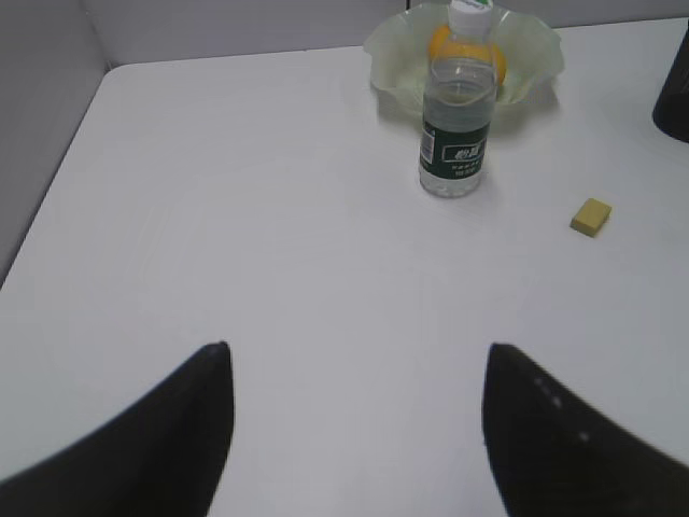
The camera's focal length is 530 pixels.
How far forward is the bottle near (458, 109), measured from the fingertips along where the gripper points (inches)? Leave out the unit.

13.2

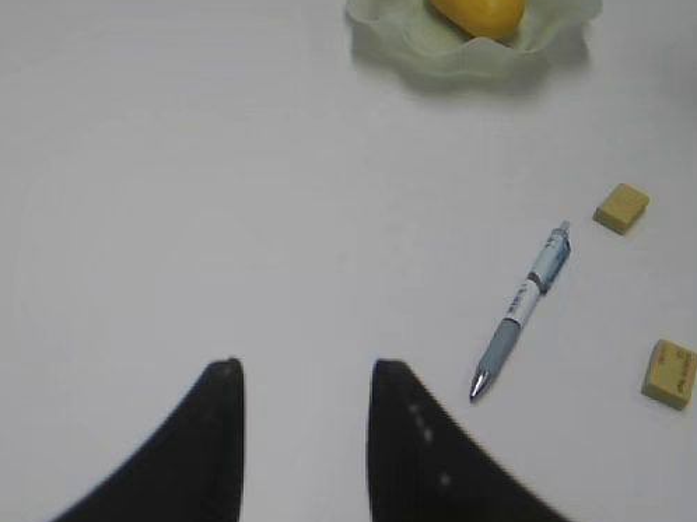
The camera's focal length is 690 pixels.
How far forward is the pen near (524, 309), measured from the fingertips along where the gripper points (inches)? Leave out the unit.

10.4

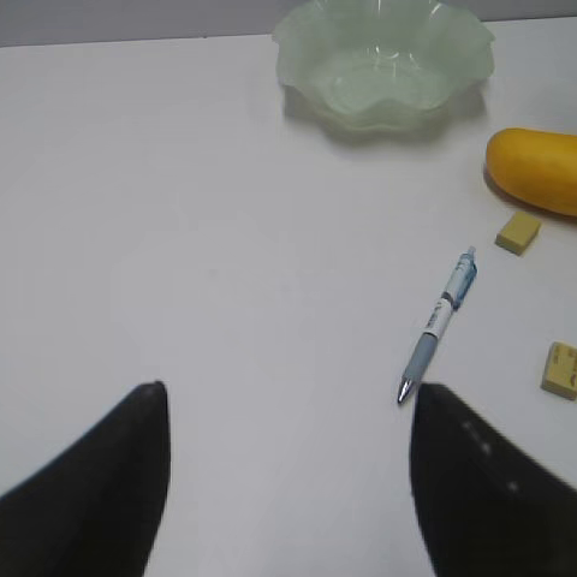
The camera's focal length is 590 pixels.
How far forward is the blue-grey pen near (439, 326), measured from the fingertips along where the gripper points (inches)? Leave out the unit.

10.6

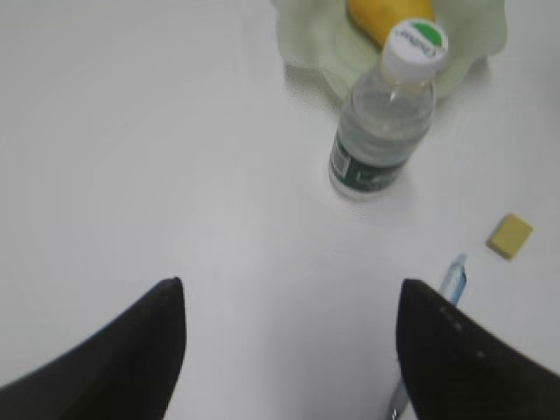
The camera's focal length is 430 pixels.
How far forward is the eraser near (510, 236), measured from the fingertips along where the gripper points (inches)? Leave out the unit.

8.3

